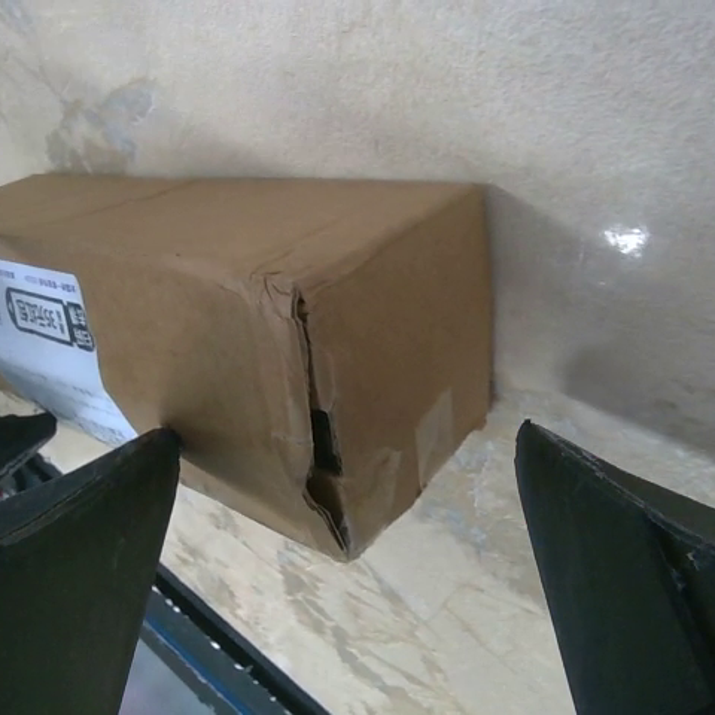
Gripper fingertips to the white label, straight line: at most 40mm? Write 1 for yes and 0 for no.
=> 0
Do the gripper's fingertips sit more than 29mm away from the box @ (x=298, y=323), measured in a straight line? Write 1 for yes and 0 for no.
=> 1
